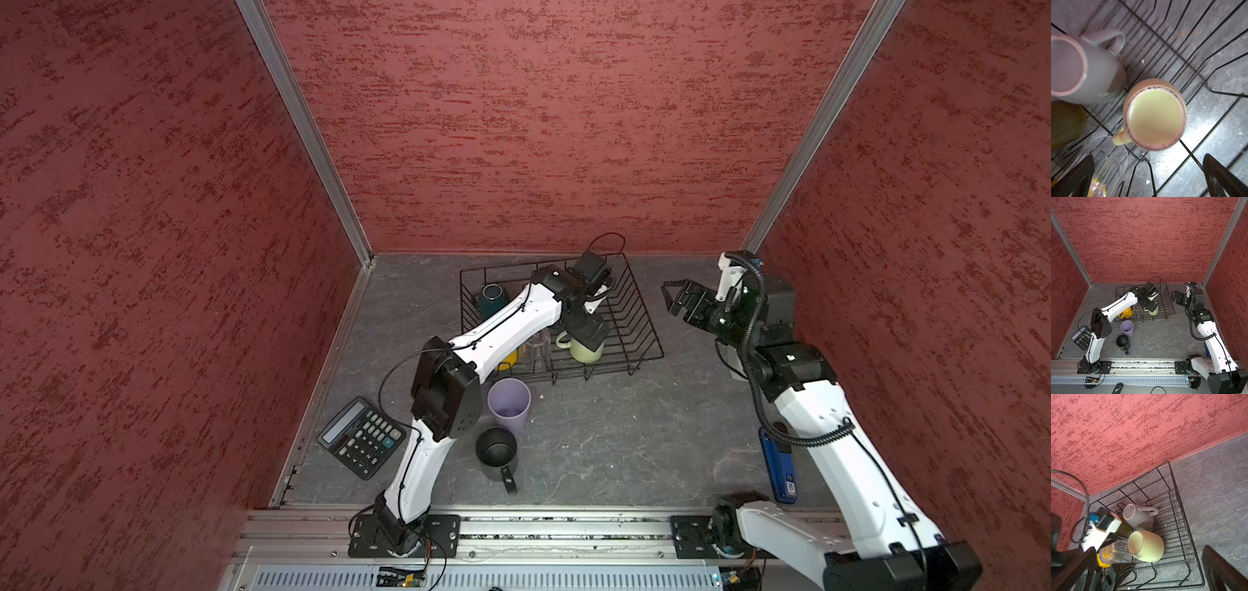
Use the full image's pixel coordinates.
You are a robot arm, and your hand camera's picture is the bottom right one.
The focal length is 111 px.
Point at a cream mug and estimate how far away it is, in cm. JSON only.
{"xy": [1147, 545], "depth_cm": 29.8}
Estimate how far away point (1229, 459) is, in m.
0.40
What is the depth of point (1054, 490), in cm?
75.1
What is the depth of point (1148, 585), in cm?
36.0
